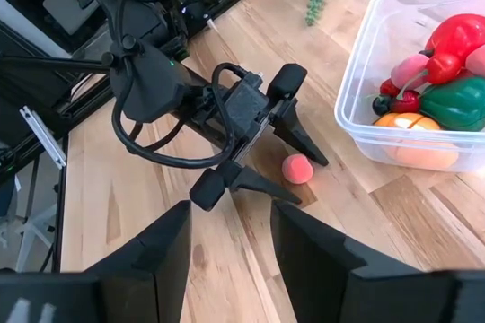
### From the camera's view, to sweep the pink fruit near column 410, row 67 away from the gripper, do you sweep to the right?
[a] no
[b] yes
[b]

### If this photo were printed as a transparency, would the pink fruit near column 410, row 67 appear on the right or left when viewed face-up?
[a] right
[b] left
[a]

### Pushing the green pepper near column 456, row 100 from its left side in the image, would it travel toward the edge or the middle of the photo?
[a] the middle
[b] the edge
[b]

